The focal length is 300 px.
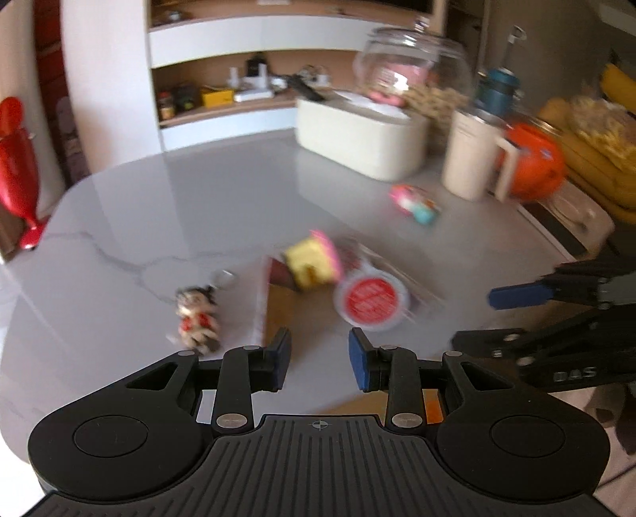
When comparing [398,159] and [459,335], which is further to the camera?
[398,159]

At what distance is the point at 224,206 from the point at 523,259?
1.369 feet

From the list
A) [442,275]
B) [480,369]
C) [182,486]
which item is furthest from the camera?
[442,275]

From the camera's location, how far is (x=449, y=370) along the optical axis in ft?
0.27

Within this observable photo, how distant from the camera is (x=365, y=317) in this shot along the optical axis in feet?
0.83

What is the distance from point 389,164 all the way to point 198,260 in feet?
1.03

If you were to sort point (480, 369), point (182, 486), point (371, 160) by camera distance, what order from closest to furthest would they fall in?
point (182, 486)
point (480, 369)
point (371, 160)

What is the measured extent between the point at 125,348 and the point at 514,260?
0.46 metres

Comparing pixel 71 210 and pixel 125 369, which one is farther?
pixel 71 210

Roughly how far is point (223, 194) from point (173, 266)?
155 mm

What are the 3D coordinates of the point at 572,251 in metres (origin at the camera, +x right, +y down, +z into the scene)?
(0.397, -0.021, 0.338)

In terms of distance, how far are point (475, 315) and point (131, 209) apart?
0.48 m

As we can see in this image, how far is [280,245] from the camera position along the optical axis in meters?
0.33

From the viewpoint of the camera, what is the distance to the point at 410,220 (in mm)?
376

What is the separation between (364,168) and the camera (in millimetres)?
445

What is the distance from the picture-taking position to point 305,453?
0.163ft

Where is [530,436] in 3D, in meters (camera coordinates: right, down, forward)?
(0.047, 0.038, 0.045)

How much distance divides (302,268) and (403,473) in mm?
228

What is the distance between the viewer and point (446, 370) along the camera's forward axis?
84 mm

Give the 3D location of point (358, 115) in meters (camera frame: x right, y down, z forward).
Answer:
(0.055, -0.219, 0.390)

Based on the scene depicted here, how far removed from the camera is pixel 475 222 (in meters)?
0.38

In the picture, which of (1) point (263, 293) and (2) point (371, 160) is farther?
(2) point (371, 160)

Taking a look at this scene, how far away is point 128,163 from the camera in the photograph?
1.662 ft
